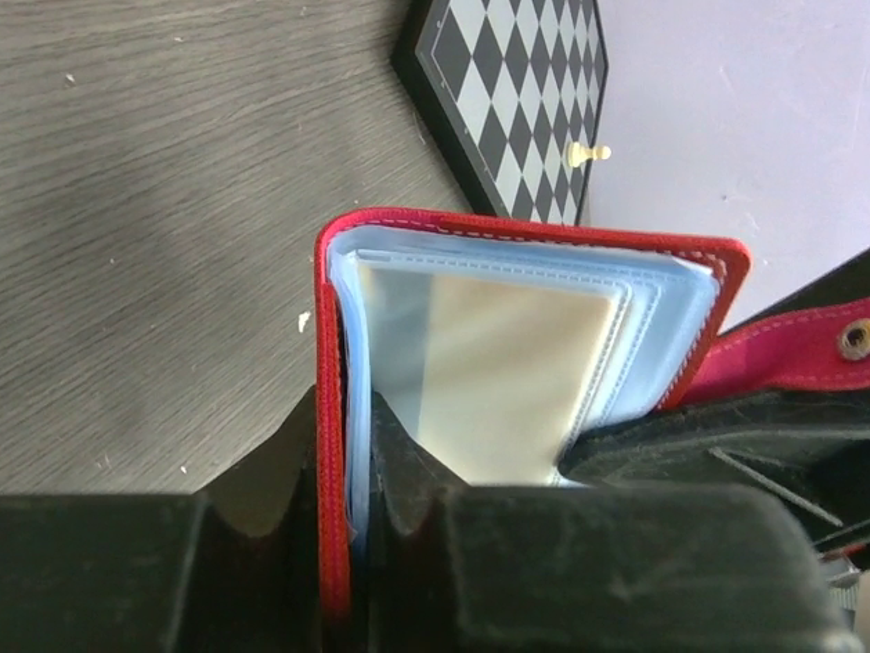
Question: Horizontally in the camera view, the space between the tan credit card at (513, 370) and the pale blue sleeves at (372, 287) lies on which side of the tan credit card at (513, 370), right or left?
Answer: Left.

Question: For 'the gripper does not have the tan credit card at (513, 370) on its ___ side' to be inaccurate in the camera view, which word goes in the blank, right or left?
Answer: Right.

